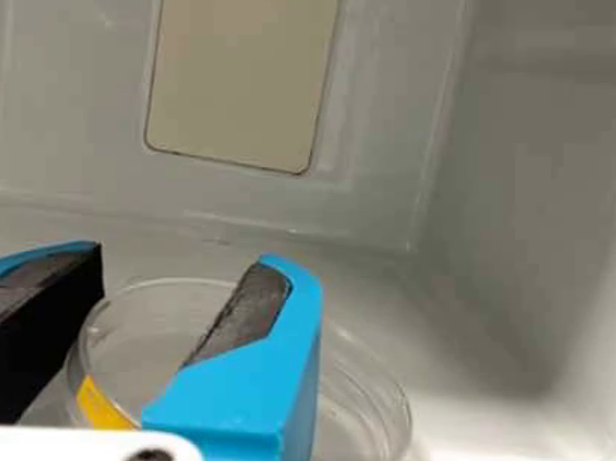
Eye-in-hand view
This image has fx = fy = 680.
Q1. Let me know the depth of the spot at column 371, row 56.
[a] 0.344 metres [b] 0.489 metres [c] 0.990 metres [d] 0.696 metres
A1. a

Q2. whats closer to the camera the spot at column 491, row 326 or the spot at column 589, row 232
[a] the spot at column 589, row 232 [b] the spot at column 491, row 326
A2. a

Q3. Is distance camera to the spot at column 532, row 128 smaller than 0.2 metres?
[a] Yes [b] No
A3. b

Q4. For this image, determine the depth of the spot at column 399, row 38.
[a] 0.214 metres [b] 0.342 metres [c] 0.084 metres [d] 0.134 metres
A4. b

Q5. how far is it the spot at column 491, row 326 to the spot at column 532, row 128
[a] 0.084 metres [b] 0.172 metres
A5. a

